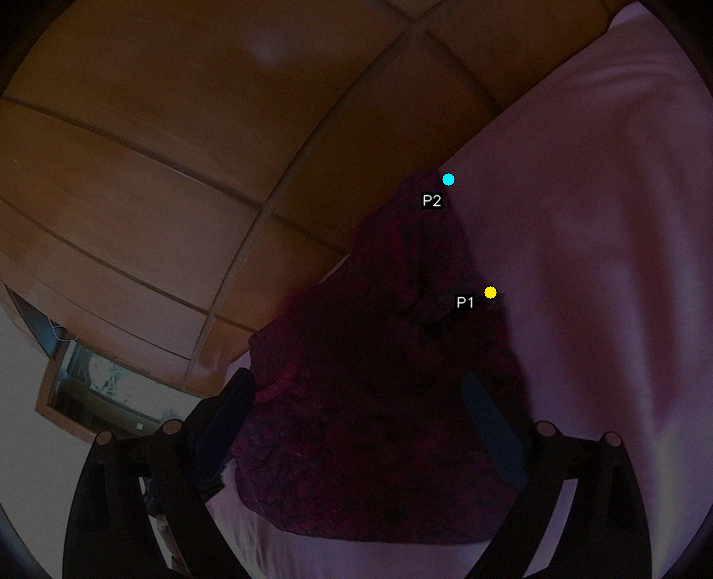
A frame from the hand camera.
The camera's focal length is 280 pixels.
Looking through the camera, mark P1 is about 0.184 m away.
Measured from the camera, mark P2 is 0.310 m away.
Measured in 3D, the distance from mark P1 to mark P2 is 0.193 m.
